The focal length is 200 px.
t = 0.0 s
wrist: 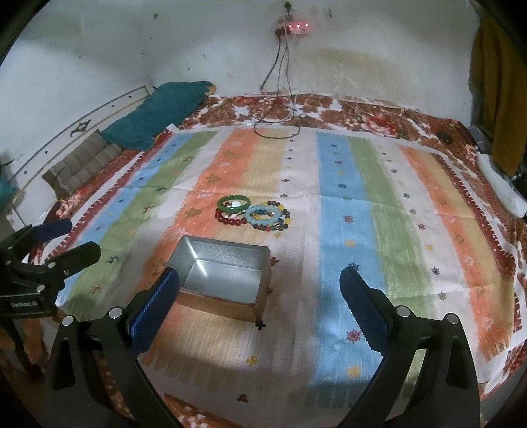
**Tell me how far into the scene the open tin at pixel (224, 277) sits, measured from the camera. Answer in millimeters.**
Estimated at 312 mm.

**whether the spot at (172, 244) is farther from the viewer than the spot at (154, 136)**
no

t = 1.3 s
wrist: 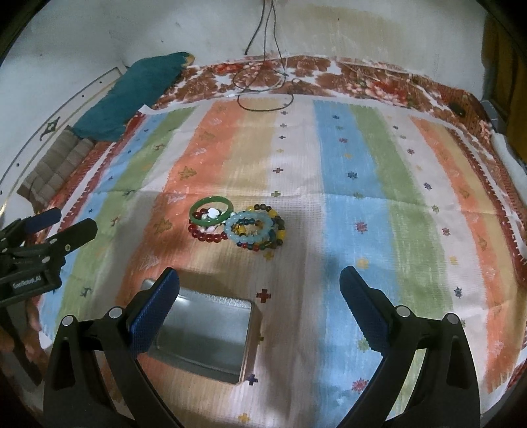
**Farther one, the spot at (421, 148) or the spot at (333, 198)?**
My answer is the spot at (421, 148).

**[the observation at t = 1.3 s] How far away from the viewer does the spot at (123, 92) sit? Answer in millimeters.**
586 mm.

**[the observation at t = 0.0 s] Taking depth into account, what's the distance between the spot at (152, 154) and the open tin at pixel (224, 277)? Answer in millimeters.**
It comes to 618 mm.

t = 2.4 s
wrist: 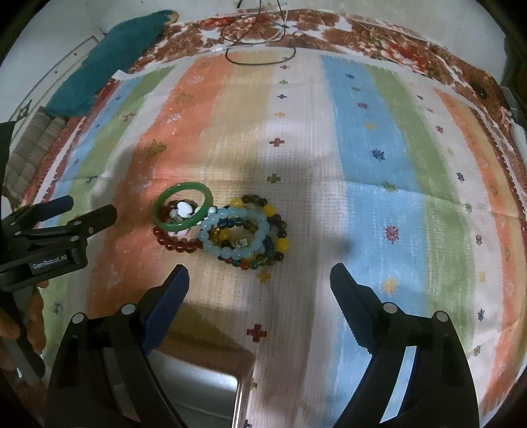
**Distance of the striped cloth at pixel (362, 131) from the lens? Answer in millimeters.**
257 mm or so.

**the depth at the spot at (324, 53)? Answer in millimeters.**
Looks like 375 mm.

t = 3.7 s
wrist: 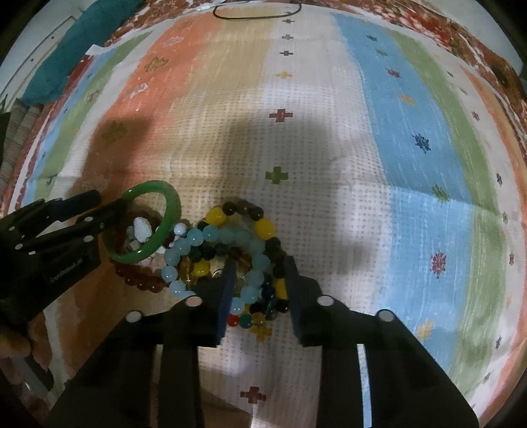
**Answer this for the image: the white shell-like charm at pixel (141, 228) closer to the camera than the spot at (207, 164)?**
yes

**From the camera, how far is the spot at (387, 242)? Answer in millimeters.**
About 123 mm.

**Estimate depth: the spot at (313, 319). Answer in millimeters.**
About 69 mm from the camera.

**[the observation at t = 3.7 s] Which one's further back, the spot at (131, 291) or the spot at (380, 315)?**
The more distant is the spot at (131, 291).

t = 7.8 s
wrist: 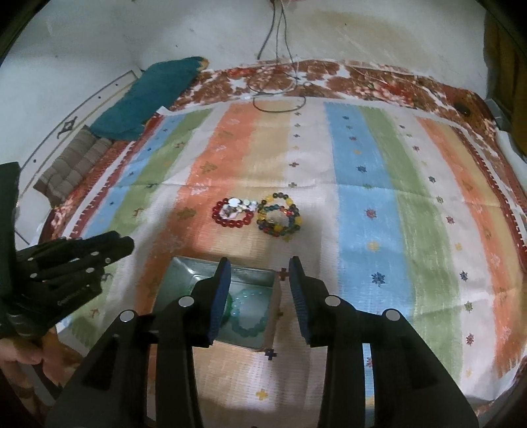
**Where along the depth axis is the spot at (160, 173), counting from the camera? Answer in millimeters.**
The camera is 458 mm from the spot at (160, 173).

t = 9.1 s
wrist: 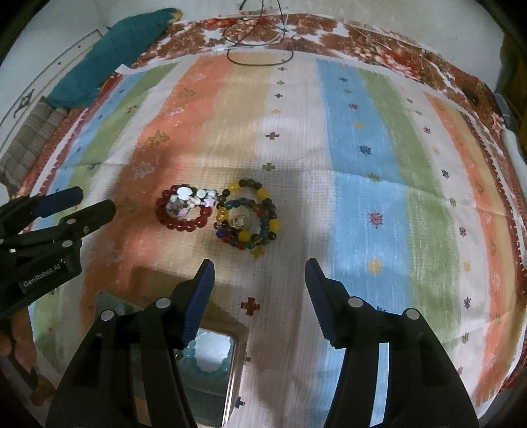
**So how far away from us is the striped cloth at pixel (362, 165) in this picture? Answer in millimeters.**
Looks like 255 mm.

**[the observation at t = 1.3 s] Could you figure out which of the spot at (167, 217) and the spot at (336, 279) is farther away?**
The farther one is the spot at (167, 217).

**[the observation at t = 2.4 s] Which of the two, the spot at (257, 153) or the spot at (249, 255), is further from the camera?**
The spot at (257, 153) is farther.

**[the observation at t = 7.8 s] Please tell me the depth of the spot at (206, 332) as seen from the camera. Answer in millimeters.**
It's 66 mm away.

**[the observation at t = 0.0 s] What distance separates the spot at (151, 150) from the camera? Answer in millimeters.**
That's 700 mm.

